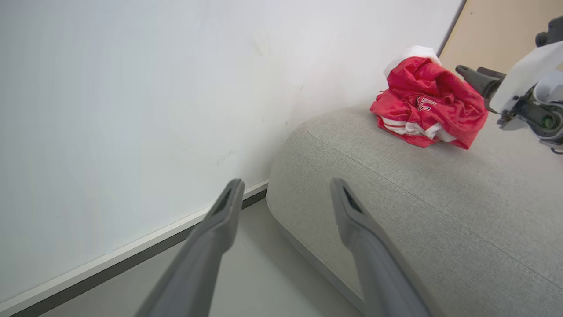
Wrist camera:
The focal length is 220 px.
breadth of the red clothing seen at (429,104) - 18.9 centimeters
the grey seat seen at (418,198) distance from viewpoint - 30.6 centimeters
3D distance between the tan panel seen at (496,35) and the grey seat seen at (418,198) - 113.2 centimeters
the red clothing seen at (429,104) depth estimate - 36.4 centimeters
